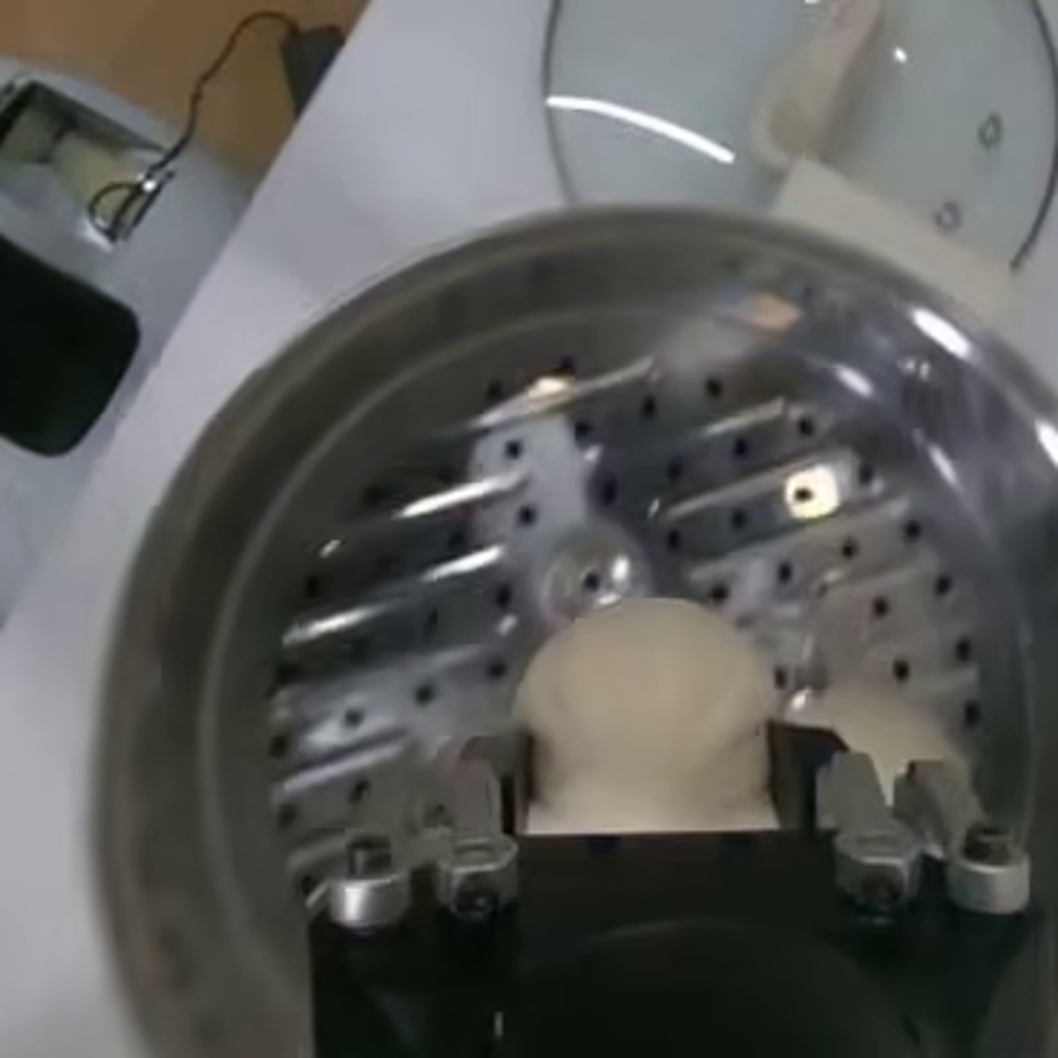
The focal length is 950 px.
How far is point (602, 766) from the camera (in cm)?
21.9
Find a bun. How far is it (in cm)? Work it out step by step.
Location: (636, 700)
Edge pixels: (518, 715), (774, 715)
Apparent size = 774 - 518 = 256 px
Physical size ~ 6.1 cm
Distance = focal length * physical size / apparent size = 950 * 6.1 / 256 = 22.6 cm
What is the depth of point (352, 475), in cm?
31.7
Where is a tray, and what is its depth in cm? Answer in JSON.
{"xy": [432, 579], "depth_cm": 32.5}
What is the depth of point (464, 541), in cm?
32.7
